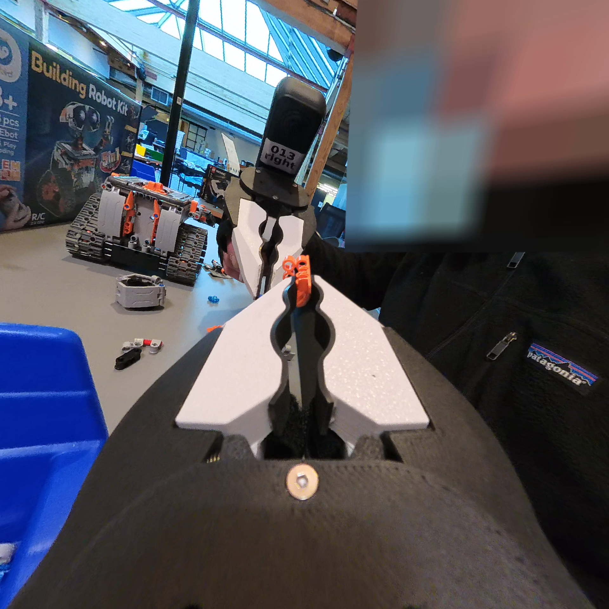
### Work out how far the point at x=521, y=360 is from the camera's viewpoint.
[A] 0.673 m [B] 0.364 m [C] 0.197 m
C

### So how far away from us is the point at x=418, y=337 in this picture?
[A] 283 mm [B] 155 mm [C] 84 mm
A

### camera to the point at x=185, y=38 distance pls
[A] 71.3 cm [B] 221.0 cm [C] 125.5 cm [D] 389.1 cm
C

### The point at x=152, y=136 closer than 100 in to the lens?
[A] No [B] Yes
A

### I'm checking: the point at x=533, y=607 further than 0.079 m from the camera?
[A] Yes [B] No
B

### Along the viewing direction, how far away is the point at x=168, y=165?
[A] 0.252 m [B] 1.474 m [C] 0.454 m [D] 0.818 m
B

